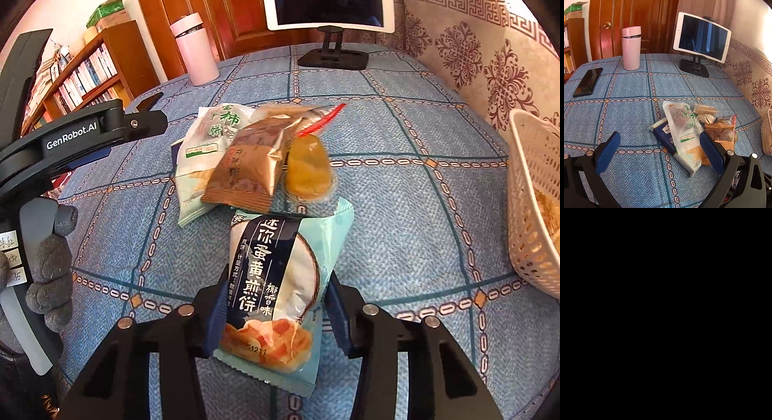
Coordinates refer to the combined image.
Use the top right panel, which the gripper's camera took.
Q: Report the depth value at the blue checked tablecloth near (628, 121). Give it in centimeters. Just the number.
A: 19.0
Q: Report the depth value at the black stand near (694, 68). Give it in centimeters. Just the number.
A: 39.1
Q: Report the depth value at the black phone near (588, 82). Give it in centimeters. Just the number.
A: 24.1
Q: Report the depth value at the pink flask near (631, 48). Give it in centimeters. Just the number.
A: 27.3
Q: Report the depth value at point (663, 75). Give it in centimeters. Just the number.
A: 33.8
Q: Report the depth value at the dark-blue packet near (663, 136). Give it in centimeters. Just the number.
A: 16.7
